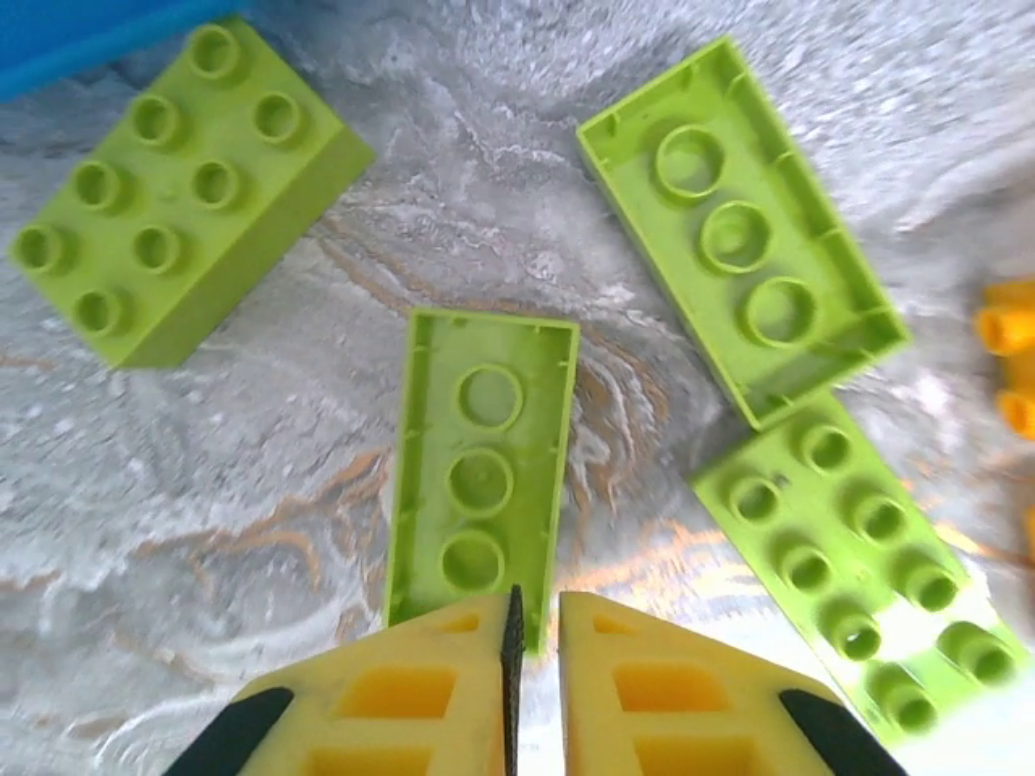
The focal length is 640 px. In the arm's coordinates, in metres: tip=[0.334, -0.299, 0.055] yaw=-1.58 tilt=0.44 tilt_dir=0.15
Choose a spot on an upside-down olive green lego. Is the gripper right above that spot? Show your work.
Upside-down olive green lego: at (482, 455)
Where the gripper would land: (545, 573)
Error right in the image ≈ -0.011 m
Error up in the image ≈ 0.023 m
Image right, in the arm's axes = (cos(yaw), sin(yaw)) = (cos(-1.58), sin(-1.58)) = (-0.009, -1.000)
Image up, in the arm's axes = (-sin(yaw), cos(yaw)) = (1.000, -0.009)
Move = error right · image right + error up · image up = -0.011 · (-0.009, -1.000) + 0.023 · (1.000, -0.009) = (0.023, 0.011) m
Target = tip + move = (0.334, -0.299) + (0.023, 0.011) = (0.357, -0.288) m
Distance to move = √(0.023² + 0.011²) = 0.025 m
Lined up (within 0.02 m)? 0.025 ≥ 0.02, so no
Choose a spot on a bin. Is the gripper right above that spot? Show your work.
Bin: at (89, 36)
Where the gripper would land: (545, 573)
Error right in the image ≈ -0.077 m
Error up in the image ≈ 0.096 m
Image right, in the arm's axes = (cos(yaw), sin(yaw)) = (cos(-1.58), sin(-1.58)) = (-0.009, -1.000)
Image up, in the arm's axes = (-sin(yaw), cos(yaw)) = (1.000, -0.009)
Move = error right · image right + error up · image up = -0.077 · (-0.009, -1.000) + 0.096 · (1.000, -0.009) = (0.097, 0.076) m
Target = tip + move = (0.334, -0.299) + (0.097, 0.076) = (0.431, -0.223) m
Distance to move = √(0.097² + 0.076²) = 0.123 m
Lined up (within 0.02 m)? 0.123 ≥ 0.02, so no
